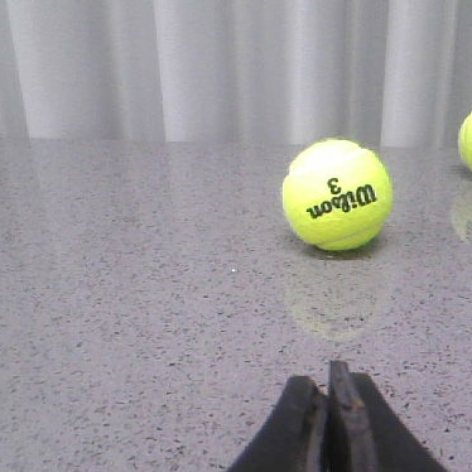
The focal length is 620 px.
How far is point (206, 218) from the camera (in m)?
0.448
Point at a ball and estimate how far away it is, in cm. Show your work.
Pixel: (337, 186)
Edge pixels: (312, 244), (360, 147)
Apparent size = √((360 − 312)² + (244 − 147)²) = 108 px
Actual size ≈ 6.5 cm
Depth = focal length × actual size ÷ apparent size = 620 × 6.5 ÷ 108 = 37.3 cm
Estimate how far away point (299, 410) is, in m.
0.104
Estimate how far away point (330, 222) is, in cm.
36.2
